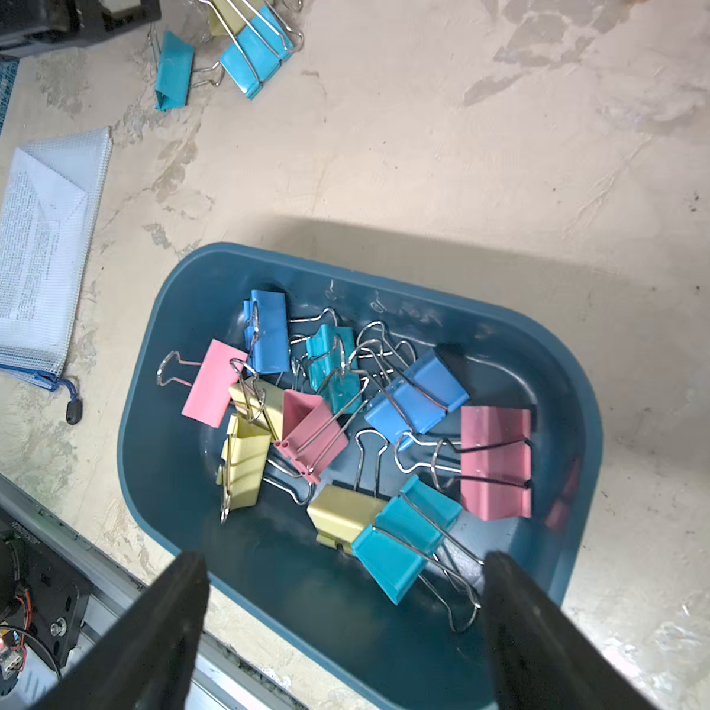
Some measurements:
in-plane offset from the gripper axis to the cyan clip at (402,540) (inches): right by 1; down by 3
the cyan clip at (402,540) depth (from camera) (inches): 8
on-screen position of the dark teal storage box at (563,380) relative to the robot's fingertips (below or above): above
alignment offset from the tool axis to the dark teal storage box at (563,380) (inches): right by 3; up by 0
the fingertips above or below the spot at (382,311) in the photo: below
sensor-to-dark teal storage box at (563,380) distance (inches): 6
